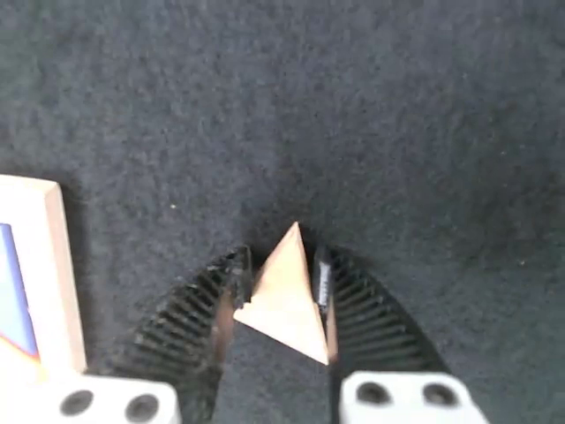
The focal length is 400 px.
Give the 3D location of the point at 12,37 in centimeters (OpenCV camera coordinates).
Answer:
(-6.3, -4.0, 9.5)

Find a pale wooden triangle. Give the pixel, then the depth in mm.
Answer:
(284, 301), 118 mm

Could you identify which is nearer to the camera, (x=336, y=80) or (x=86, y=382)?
(x=86, y=382)

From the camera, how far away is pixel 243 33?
93 mm

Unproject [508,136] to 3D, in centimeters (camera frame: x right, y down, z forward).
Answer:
(5.8, -1.7, 10.1)

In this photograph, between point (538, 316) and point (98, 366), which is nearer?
point (98, 366)

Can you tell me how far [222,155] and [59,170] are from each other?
0.045 meters

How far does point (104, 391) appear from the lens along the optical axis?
75mm

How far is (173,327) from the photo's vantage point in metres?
0.092

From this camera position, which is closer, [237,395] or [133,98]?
[133,98]

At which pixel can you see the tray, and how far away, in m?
[56, 266], 0.114 m

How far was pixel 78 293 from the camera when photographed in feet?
0.414

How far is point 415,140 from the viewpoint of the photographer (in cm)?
10.2

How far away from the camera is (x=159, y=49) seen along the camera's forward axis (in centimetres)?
9.5

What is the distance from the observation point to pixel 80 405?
0.076 metres

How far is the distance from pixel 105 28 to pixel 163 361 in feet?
0.249

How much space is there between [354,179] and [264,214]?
0.087 ft

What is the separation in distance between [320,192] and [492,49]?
0.052 m

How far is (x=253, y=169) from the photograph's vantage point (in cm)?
10.7
